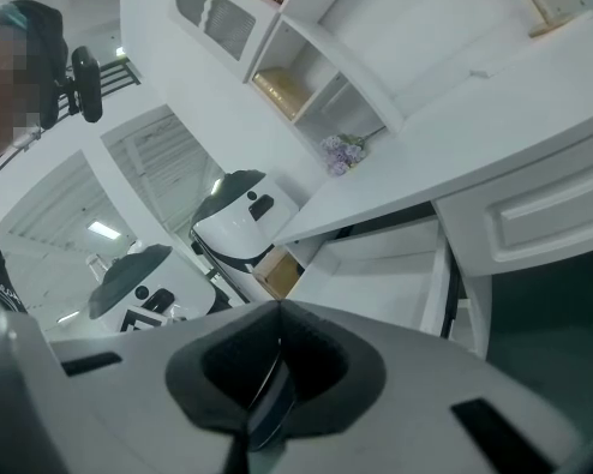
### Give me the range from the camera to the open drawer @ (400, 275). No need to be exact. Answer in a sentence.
The distance from the camera to the open drawer @ (400, 275) comes out to 36 cm.

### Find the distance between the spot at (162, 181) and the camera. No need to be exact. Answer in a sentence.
The estimated depth of the spot at (162, 181) from the camera is 288 cm.

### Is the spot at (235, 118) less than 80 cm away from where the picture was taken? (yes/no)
no

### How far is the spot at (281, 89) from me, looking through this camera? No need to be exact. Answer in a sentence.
In camera coordinates, the spot at (281, 89) has a depth of 52 cm.

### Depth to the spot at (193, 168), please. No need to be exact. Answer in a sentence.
Seen from the camera, the spot at (193, 168) lies at a depth of 346 cm.

